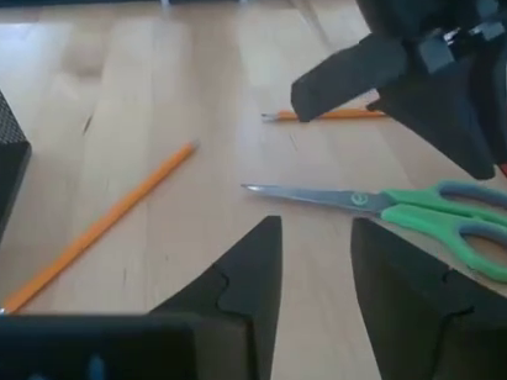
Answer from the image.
If I add a logo on one half, which half keeps it off the scissors, left or right?
Left

If this image is rotated 90 degrees clockwise, would the narrower green handle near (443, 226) end up above or below the gripper?
Below

Suppose the scissors gets bumped rightward in the photo. Does that move it toward the centre?
No

To centre the narrower green handle in a zoomed-in view, which direction should the view window pan, right or left?
Right

